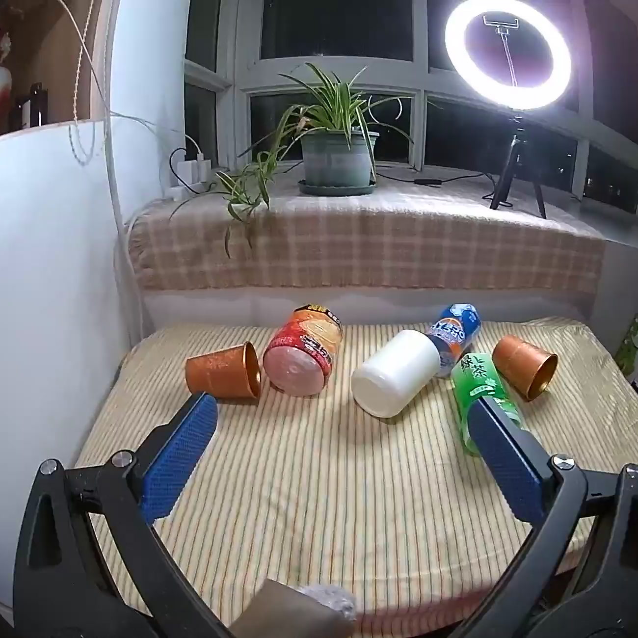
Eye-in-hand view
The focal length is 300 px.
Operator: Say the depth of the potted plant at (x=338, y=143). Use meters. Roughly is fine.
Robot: The camera is 0.45 meters from the potted plant at (x=338, y=143).
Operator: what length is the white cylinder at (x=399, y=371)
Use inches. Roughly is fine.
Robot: I'd say 5 inches.
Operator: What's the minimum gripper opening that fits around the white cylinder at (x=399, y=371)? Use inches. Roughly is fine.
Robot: 3 inches wide.
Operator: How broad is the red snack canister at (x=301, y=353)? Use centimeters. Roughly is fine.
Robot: Roughly 8 centimeters.
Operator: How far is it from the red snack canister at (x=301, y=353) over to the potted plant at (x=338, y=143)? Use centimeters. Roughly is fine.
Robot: 35 centimeters or so.
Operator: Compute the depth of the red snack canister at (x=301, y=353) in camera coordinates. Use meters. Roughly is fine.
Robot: I'd say 0.33 meters.
